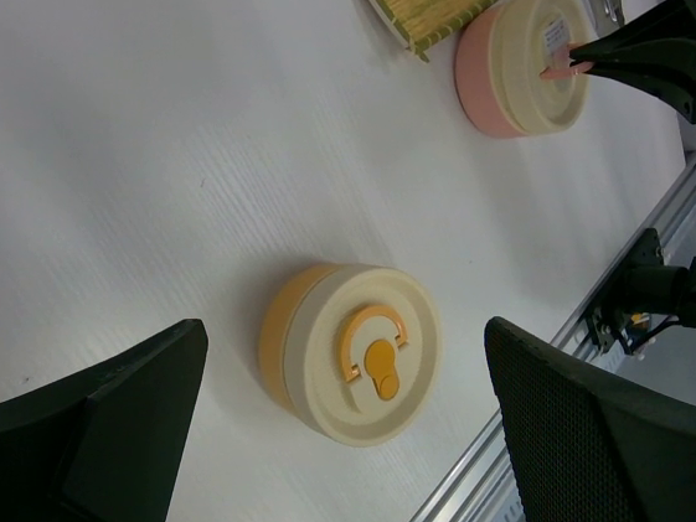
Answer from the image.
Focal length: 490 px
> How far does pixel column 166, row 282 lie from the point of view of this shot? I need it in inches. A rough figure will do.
It's about 11 inches away.
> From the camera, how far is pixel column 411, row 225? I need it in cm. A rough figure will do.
Pixel column 411, row 225 sits about 41 centimeters away.
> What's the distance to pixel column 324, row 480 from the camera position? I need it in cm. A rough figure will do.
I'd say 37 centimeters.
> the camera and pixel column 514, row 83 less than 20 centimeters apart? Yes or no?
No
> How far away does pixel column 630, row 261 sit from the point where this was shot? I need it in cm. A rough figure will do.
Looks like 64 centimeters.
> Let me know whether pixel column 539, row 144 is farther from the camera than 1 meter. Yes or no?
No
